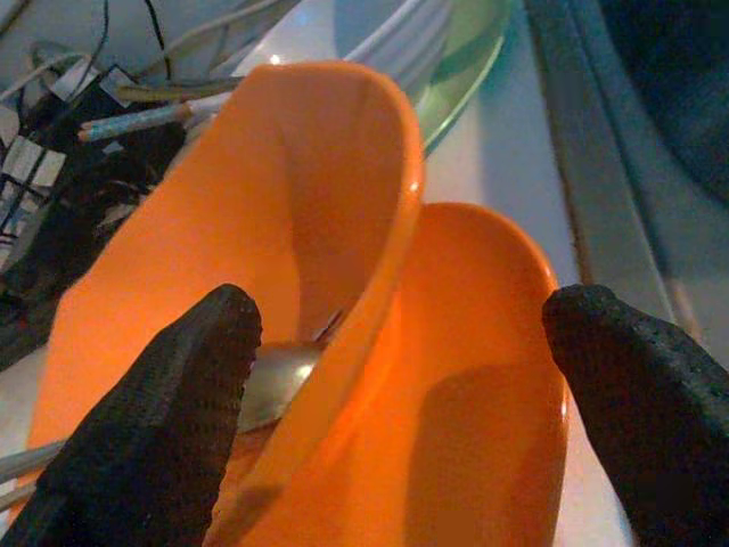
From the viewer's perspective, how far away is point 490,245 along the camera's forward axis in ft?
0.447

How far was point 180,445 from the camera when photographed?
0.066m

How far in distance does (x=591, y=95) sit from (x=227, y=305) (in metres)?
0.189

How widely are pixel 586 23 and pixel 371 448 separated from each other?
236 millimetres

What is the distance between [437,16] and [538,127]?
66 mm

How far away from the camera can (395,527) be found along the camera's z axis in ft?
0.393

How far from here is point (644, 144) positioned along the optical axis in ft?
0.557

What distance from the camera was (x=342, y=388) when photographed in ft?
0.267

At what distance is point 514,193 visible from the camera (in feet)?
0.620

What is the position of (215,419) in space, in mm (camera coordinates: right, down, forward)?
(-25, 25, 78)

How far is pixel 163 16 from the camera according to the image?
19.04 inches

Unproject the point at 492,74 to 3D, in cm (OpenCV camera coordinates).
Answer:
(6.9, -10.8, 25.1)

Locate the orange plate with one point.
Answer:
(456, 411)

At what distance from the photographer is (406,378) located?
14.6 cm

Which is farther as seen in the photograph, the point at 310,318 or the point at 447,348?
the point at 310,318

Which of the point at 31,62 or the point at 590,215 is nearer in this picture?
the point at 590,215

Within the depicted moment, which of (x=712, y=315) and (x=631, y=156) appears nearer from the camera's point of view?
(x=712, y=315)

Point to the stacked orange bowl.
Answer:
[299,218]

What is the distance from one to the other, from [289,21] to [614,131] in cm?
22.1
